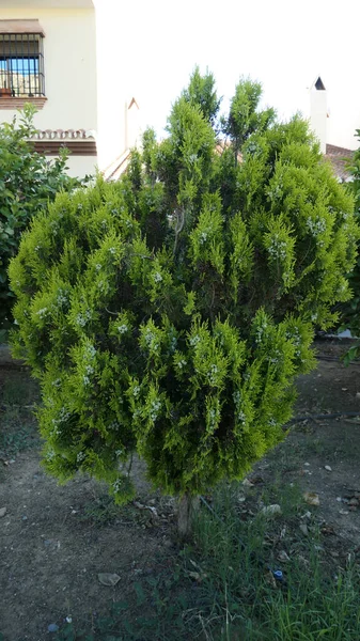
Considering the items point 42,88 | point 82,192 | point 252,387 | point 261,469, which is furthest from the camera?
point 42,88

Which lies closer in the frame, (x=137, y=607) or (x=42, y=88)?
(x=137, y=607)

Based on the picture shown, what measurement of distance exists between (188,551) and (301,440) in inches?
76.3

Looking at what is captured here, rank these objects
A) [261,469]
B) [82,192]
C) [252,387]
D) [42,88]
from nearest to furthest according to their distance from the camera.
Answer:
[252,387] < [82,192] < [261,469] < [42,88]

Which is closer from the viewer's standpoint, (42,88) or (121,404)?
(121,404)

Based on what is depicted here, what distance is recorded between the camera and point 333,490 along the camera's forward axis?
3570mm

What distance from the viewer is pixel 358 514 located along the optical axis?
3275 millimetres

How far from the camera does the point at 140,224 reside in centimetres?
245

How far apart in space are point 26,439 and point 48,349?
2114 millimetres

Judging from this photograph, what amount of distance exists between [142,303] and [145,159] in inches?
28.6

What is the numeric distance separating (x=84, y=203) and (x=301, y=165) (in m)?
0.99

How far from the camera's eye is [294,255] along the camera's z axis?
7.41ft

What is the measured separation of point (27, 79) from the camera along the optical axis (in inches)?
467

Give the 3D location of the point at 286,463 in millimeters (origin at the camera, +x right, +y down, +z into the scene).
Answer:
(782, 1044, 3936)

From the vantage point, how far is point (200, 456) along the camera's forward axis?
7.41 ft

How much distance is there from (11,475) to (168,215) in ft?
7.54

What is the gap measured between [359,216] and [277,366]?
92.8 inches

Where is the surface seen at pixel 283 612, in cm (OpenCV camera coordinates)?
(42, 117, 215)

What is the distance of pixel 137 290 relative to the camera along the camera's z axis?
2.29 meters

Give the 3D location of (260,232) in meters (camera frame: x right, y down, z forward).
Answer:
(0.33, -0.37, 2.24)

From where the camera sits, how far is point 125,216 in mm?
2314

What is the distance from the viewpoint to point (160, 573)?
2.66 m
